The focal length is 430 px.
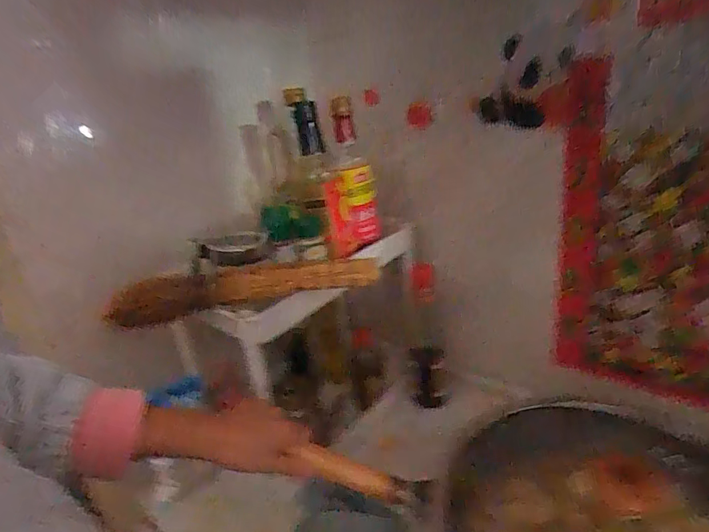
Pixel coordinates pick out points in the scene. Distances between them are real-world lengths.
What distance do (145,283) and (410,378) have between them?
1.456ft

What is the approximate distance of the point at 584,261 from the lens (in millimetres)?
575

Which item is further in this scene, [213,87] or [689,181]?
[213,87]

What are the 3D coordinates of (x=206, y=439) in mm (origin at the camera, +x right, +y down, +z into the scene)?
(-142, 166, 412)

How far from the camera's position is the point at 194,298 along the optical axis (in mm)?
487

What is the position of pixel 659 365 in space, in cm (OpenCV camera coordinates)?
(39.3, 12.8, 55.6)

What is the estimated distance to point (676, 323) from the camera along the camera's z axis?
535 mm

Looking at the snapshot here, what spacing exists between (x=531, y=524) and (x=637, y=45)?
509 mm

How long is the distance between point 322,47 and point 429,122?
180 millimetres

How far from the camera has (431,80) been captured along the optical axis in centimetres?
45.4

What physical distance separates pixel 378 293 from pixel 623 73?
41.3 centimetres

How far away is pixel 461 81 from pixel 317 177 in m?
0.234

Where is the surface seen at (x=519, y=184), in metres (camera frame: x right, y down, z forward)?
(0.250, -0.123, 0.653)

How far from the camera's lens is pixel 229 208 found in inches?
28.06

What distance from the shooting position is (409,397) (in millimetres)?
730

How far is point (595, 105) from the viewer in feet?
1.636

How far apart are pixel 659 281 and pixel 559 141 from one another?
0.704ft

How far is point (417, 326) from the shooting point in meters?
0.778

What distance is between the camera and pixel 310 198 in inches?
23.95

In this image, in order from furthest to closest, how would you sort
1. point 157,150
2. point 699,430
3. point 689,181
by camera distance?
point 157,150
point 699,430
point 689,181

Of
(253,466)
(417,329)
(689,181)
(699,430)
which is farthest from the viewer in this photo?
(417,329)

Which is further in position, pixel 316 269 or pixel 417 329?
pixel 417 329
